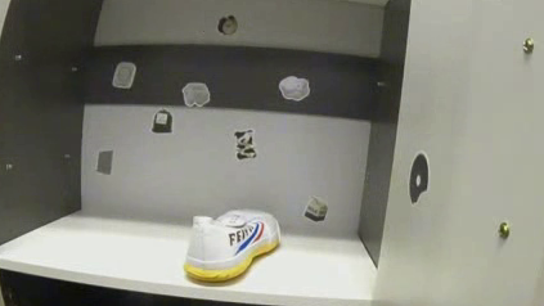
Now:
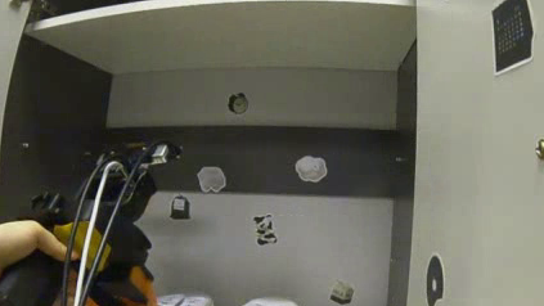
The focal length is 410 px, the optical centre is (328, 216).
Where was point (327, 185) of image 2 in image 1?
[308, 104]
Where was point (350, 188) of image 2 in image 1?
[331, 108]
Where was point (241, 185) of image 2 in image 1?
[224, 101]
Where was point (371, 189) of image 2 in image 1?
[351, 110]
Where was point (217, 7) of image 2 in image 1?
out of view
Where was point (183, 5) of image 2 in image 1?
out of view
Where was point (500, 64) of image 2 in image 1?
out of view
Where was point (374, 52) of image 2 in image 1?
out of view
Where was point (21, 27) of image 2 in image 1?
out of view
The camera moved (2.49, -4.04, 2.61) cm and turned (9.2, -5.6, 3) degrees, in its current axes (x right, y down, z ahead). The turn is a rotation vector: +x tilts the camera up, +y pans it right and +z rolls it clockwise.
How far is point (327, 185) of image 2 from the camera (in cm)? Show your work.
Same point in image 1: (308, 104)
Lens distortion: too large to triangulate
Estimated depth ≈ 63.3 cm
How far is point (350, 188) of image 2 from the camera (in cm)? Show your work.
Same point in image 1: (331, 108)
Lens distortion: too large to triangulate
Estimated depth ≈ 63.3 cm
